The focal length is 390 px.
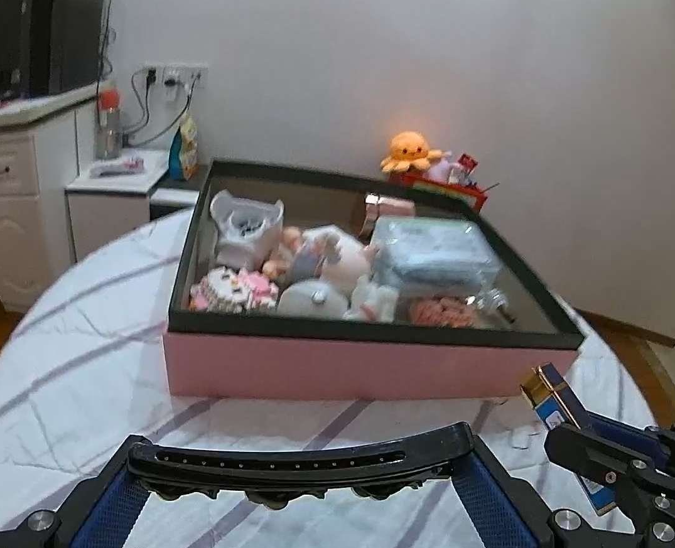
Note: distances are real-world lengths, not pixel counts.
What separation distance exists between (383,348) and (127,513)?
150 millimetres

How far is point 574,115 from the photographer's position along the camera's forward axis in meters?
1.366

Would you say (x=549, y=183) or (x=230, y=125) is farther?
(x=549, y=183)

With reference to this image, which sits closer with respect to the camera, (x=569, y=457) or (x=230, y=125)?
(x=569, y=457)

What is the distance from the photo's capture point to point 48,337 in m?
0.194

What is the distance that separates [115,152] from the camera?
1.203m

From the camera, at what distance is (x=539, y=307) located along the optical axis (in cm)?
29.6

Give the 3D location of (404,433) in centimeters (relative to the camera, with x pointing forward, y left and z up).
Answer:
(20.9, -4.1, -9.1)

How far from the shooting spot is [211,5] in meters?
1.073

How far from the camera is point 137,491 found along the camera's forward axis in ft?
0.272

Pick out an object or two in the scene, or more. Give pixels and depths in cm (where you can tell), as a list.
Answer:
- black hair clip (301, 463): 8.9 cm
- clear plastic case (436, 258)
- blue box (558, 399): 15.0 cm

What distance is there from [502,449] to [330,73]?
1351 millimetres

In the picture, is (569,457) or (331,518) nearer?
(569,457)

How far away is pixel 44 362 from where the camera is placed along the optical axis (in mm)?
177

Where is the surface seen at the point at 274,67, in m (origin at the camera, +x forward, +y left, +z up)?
(1.234, 0.205, 0.748)

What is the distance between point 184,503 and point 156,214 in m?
1.129

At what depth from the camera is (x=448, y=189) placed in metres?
1.310

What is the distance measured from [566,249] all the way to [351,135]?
1.215 meters
